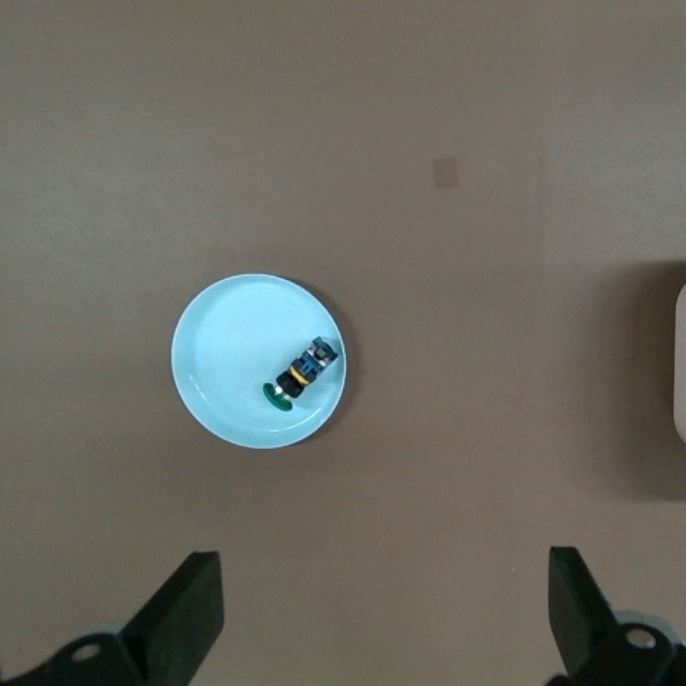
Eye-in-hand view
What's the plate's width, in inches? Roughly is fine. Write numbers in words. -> Seven inches.
